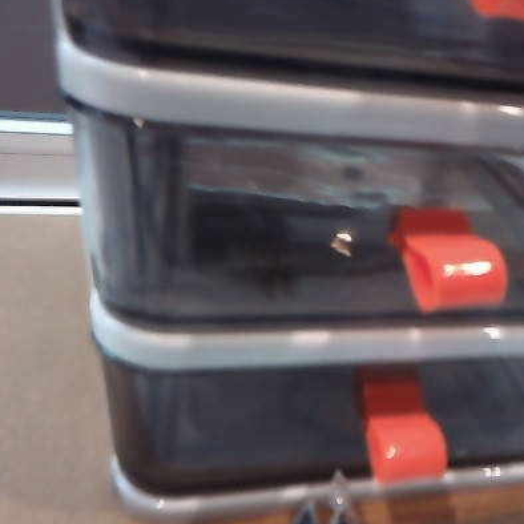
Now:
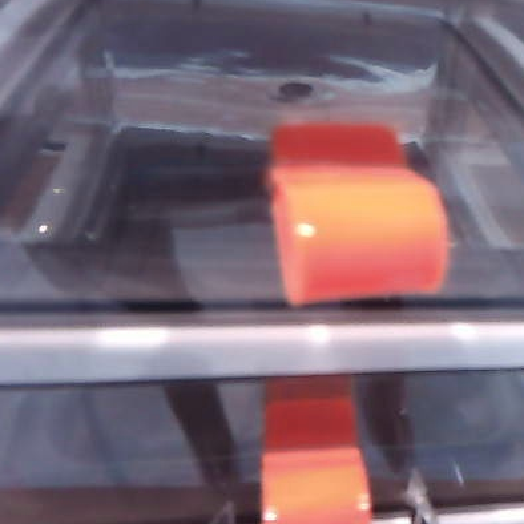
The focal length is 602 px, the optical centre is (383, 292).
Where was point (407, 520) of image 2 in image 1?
[450, 474]
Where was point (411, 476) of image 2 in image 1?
[453, 441]
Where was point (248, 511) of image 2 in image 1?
[346, 467]
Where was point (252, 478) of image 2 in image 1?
[353, 440]
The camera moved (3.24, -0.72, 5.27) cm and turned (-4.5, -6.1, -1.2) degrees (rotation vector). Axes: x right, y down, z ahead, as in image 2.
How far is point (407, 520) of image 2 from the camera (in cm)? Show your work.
Match in image 1: (450, 474)
Lens distortion: small
Corrected for the turn = (450, 474) rotated by (4.5, 6.1, 1.2) degrees = (511, 428)
Parallax in x = 511 − 407 = 104 px
Pixels from centre = 511 − 383 = 128 px
Depth = (focal length × move right − pixels from centre × move ahead) ÷ parallax = (602 × 3.24 − 128 × 5.27) ÷ 104 = (1950.48 − 674.56) ÷ 104 = 1275.92 ÷ 104 = 12.3 cm
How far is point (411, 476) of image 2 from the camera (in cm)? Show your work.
Match in image 1: (453, 441)
Lens distortion: small
Corrected for the turn = (453, 441) rotated by (4.5, 6.1, 1.2) degrees = (515, 396)
Parallax in x = 515 − 411 = 104 px
Pixels from centre = 515 − 383 = 132 px
Depth = (focal length × move right − pixels from centre × move ahead) ÷ parallax = (602 × 3.24 − 132 × 5.27) ÷ 104 = (1950.48 − 695.64) ÷ 104 = 1254.84 ÷ 104 = 12.1 cm
